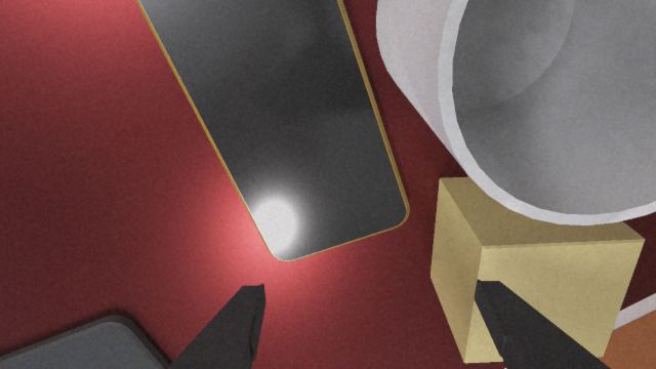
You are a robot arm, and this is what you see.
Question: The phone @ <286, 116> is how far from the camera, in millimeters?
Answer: That's 180 millimeters.

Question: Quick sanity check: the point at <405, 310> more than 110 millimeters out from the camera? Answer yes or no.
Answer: Yes.

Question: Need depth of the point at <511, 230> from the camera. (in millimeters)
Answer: The camera is 160 millimeters from the point at <511, 230>.

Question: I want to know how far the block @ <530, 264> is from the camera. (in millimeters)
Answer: Roughly 155 millimeters from the viewpoint.

